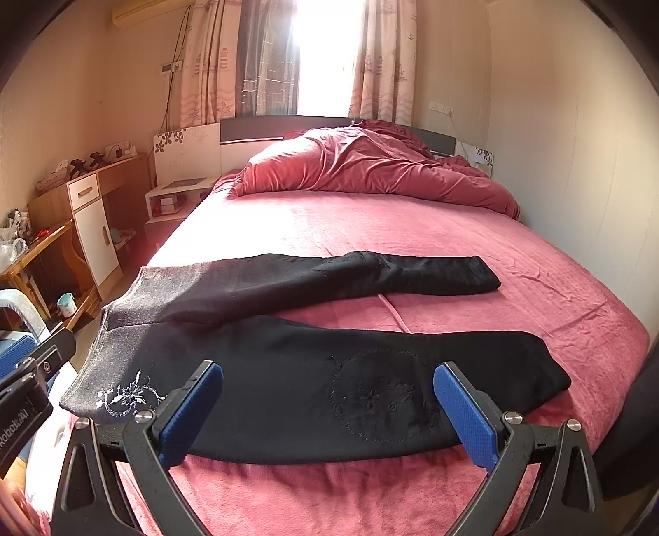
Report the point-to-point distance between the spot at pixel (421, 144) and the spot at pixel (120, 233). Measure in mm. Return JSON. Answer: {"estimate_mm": 2594}
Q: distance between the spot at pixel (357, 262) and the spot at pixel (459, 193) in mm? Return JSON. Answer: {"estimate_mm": 1063}
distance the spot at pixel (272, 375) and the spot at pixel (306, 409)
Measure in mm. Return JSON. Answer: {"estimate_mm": 68}
